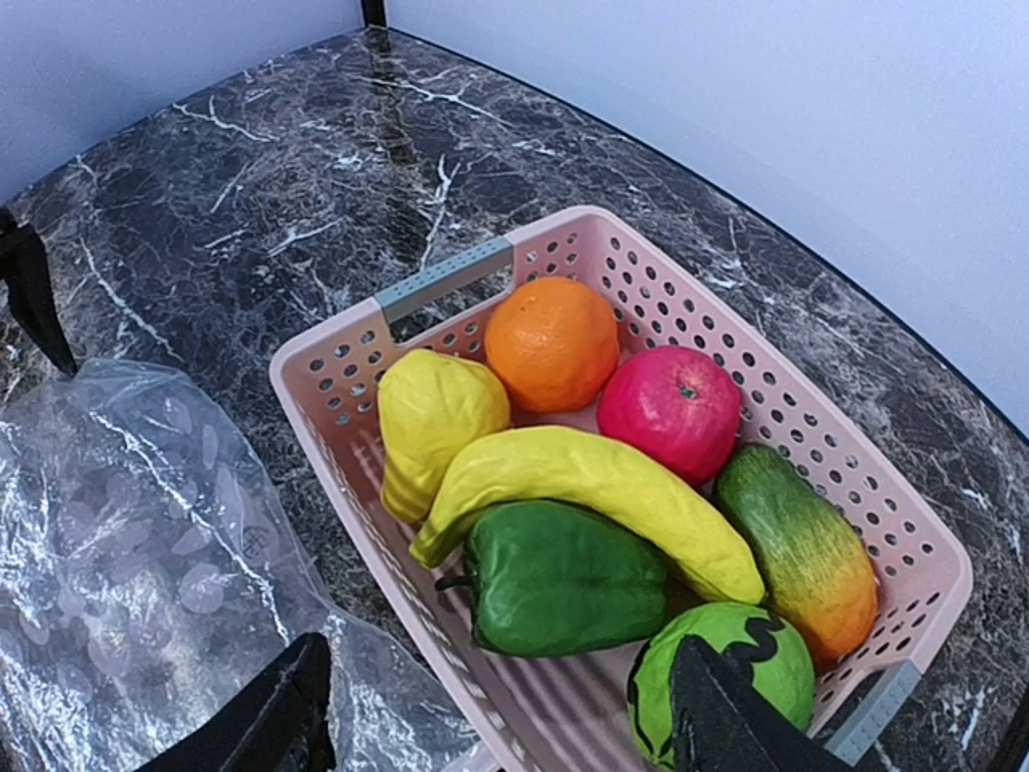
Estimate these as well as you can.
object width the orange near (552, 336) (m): 0.069
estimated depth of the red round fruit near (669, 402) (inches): 9.8
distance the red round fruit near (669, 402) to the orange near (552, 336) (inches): 2.6
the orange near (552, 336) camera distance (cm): 27.5
